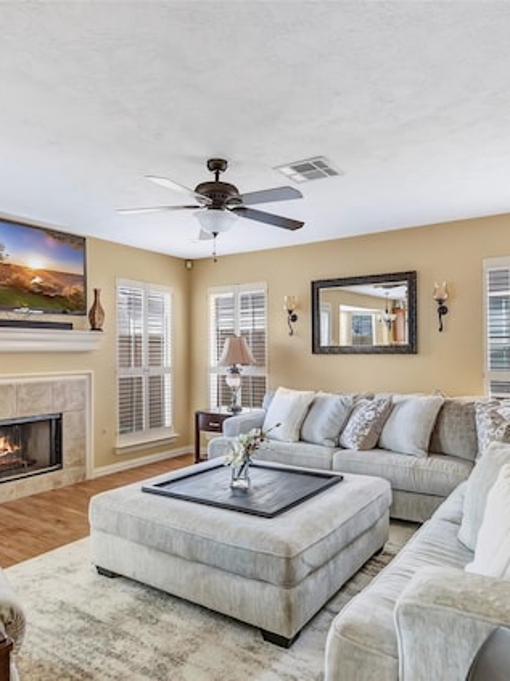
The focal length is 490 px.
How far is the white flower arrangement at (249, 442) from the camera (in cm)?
292.6
